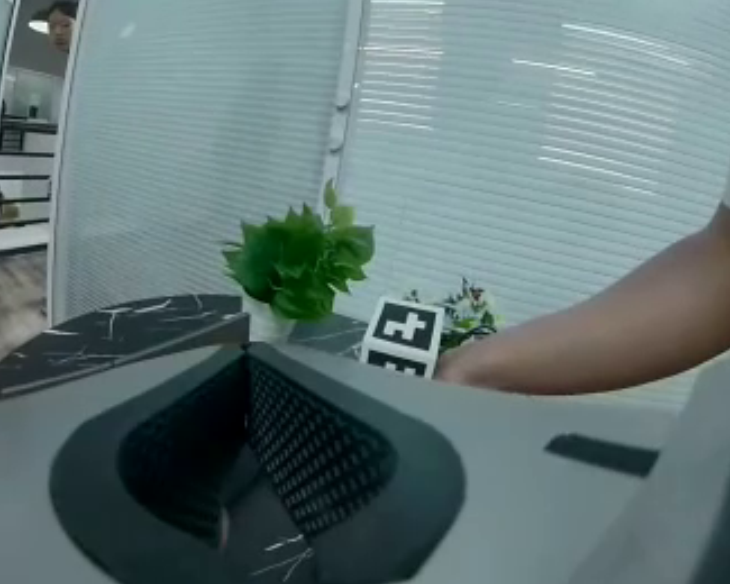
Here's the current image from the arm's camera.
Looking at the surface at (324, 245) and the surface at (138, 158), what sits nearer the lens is the surface at (324, 245).
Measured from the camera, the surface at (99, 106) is 789 mm away.
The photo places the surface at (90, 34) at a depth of 705 mm.
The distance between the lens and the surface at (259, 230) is 468 mm.
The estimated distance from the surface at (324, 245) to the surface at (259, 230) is 97 mm.
